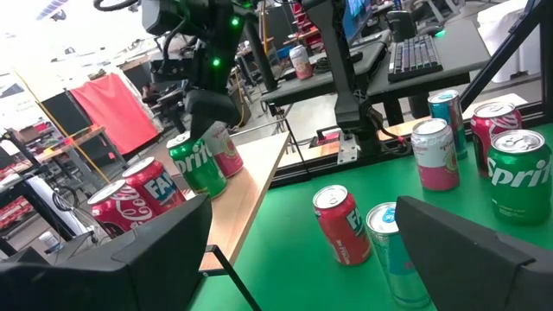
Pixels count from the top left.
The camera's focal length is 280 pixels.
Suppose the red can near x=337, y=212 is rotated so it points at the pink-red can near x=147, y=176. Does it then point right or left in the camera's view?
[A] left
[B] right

A

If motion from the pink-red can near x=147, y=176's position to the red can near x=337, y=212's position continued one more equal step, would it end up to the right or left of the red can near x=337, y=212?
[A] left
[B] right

B

